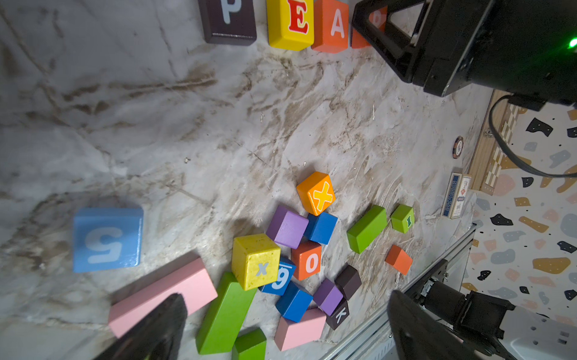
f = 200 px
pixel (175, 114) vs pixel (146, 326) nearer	Pixel (146, 326)
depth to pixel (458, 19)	11.6 centimetres
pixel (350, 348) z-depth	33.0 centimetres
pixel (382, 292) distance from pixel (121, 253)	37.8 centimetres
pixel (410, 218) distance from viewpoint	30.9 centimetres
